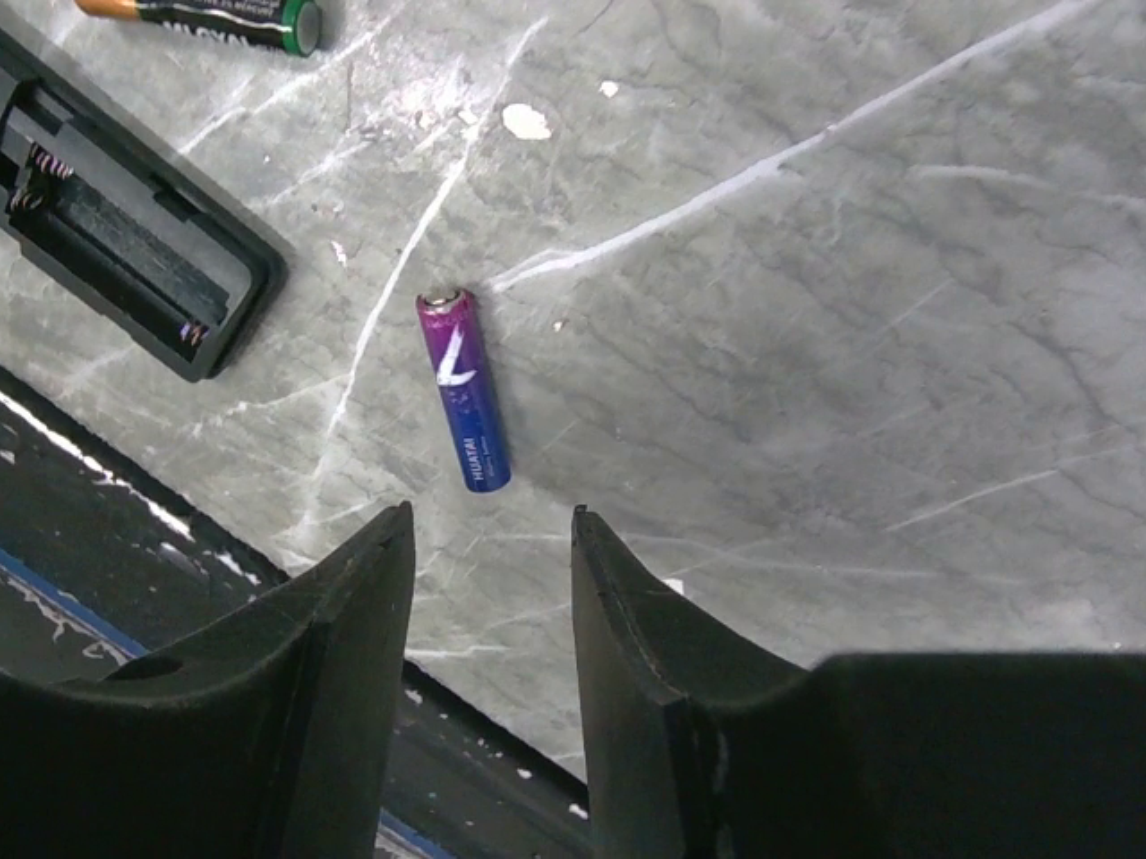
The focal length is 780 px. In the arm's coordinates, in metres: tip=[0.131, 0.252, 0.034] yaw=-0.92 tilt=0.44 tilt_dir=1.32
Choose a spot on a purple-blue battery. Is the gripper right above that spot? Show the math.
Purple-blue battery: at (450, 321)
Spot straight below the gripper: (524, 456)
Offset right in the picture ≈ -0.012 m
Offset up in the picture ≈ 0.034 m
Picture right, in the arm's axes = (cos(yaw), sin(yaw)) = (cos(-0.92), sin(-0.92)) = (0.606, -0.796)
Picture up, in the arm's axes = (-sin(yaw), cos(yaw)) = (0.796, 0.606)
Move = offset right × picture right + offset up × picture up = -0.012 × (0.606, -0.796) + 0.034 × (0.796, 0.606) = (0.020, 0.030) m
New position = tip + move = (0.131, 0.252) + (0.020, 0.030) = (0.151, 0.282) m
Length of the move = √(0.020² + 0.030²) = 0.036 m
Lined up (within 0.02 m)? 0.036 ≥ 0.02, so no
